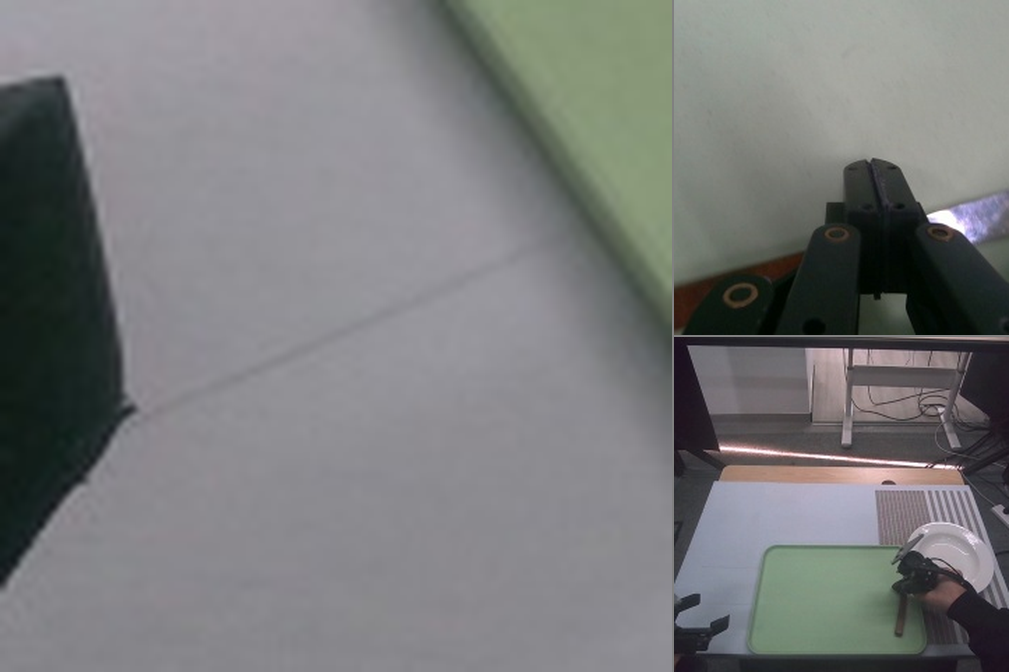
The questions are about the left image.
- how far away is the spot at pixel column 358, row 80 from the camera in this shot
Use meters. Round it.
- roughly 0.24 meters
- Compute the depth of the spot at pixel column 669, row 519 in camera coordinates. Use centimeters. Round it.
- roughly 20 centimeters
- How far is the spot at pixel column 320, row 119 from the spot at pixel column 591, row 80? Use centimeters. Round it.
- roughly 5 centimeters
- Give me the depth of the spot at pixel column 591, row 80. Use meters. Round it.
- roughly 0.23 meters
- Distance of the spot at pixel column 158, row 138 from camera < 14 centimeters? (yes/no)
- no
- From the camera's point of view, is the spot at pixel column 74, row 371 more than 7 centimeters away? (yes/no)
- yes
